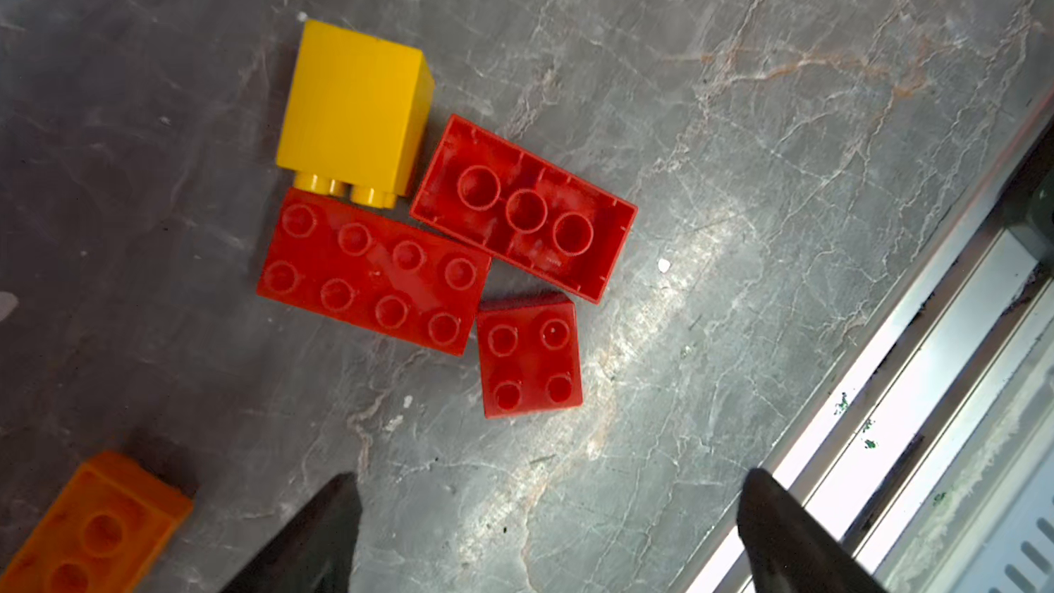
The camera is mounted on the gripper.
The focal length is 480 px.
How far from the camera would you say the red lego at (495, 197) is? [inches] Around 5.8 in.
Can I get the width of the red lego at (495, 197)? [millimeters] Around 32 mm.
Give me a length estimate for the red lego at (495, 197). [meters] Around 0.065 m.
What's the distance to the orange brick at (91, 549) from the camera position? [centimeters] Around 14.1 cm.
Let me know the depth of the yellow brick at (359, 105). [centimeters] Around 13.2 cm.
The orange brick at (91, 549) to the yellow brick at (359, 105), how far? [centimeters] Around 14.8 cm.
